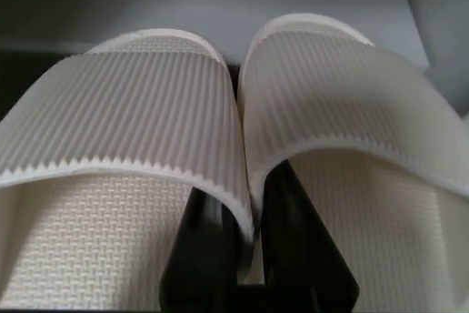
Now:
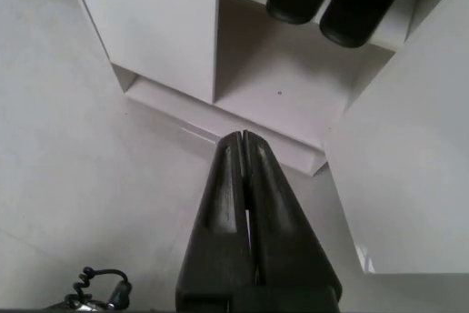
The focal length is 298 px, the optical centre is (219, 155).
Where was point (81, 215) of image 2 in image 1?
out of view
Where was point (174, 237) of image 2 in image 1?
out of view
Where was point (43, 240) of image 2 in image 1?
out of view
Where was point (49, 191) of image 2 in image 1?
out of view
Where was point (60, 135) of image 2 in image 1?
out of view
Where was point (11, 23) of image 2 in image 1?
out of view
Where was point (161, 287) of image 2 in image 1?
out of view
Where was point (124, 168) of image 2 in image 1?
out of view
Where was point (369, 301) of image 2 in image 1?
out of view
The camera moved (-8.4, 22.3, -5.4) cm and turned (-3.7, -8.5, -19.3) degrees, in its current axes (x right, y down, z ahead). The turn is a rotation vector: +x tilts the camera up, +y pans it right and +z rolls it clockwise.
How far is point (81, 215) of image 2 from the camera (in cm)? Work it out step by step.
Same point in image 1: out of view, so can't triangulate
Estimated depth ≈ 73.7 cm
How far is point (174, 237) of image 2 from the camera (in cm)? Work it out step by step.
Same point in image 1: out of view, so can't triangulate
Estimated depth ≈ 71.6 cm
